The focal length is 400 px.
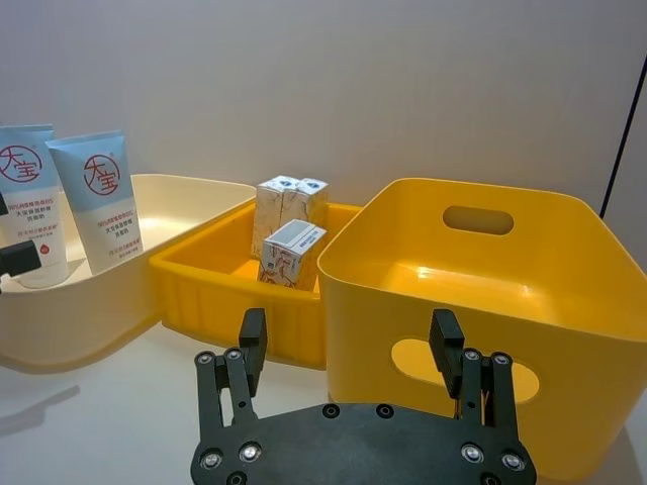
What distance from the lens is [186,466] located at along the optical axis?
25.3cm

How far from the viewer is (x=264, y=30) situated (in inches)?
19.61

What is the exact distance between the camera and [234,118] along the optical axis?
0.558m

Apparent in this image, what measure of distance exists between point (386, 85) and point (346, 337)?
33.4 centimetres

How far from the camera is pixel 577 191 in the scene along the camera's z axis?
1.429ft

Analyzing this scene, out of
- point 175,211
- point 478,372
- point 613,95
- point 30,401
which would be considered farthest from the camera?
point 175,211

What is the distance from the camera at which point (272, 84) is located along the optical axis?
0.519 m

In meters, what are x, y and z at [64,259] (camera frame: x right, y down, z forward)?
(-0.305, 0.020, 0.460)

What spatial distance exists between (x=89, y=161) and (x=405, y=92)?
13.42 inches

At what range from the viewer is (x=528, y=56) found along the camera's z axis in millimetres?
408

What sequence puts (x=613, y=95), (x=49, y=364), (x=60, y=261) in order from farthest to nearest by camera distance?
(x=60, y=261), (x=613, y=95), (x=49, y=364)

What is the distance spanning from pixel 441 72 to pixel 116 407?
450 mm

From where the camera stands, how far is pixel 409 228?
19.72 inches

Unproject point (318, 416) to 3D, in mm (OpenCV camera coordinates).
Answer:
(-2, 52, 117)

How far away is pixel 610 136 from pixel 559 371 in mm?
319

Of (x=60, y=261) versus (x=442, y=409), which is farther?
(x=60, y=261)

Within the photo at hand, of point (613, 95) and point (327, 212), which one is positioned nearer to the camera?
point (613, 95)

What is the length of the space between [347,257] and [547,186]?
0.272 meters

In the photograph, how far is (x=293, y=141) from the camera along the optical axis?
537 millimetres

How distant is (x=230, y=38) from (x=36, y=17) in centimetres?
35.4

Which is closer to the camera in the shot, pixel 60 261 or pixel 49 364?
pixel 49 364

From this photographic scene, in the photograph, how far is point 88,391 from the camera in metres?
0.308

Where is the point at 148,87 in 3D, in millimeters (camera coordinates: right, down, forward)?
(-265, -232, 591)
